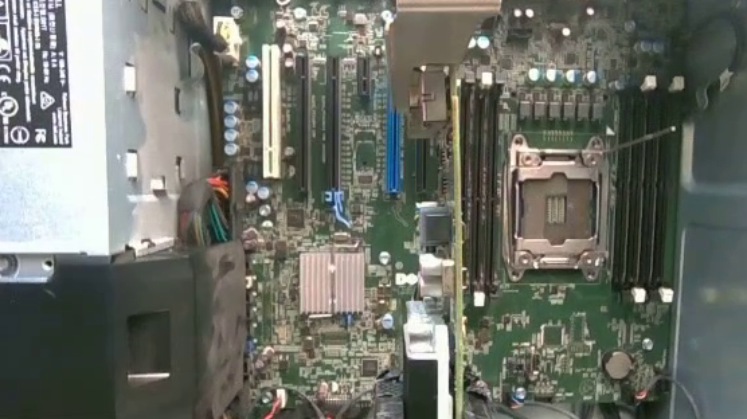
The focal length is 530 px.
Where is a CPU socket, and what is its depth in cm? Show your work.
Position in the image: (556, 188)
Endpoints: (554, 268), (557, 149)
Size in pixels = sqrt((557 - 554)^2 + (268 - 149)^2) = 119 px
Physical size: about 8.4 cm
Depth = focal length * physical size / size in pixels = 530 * 8.4 / 119 = 37.4 cm
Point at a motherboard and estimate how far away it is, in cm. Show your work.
Position in the image: (564, 81)
Endpoints: (235, 191), (676, 184)
Size in pixels = sqrt((676 - 235)^2 + (191 - 184)^2) = 441 px
Physical size: about 31.0 cm
Depth = focal length * physical size / size in pixels = 530 * 31.0 / 441 = 37.3 cm
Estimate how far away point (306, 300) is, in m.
0.362
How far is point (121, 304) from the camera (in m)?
0.220
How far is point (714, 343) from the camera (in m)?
0.343
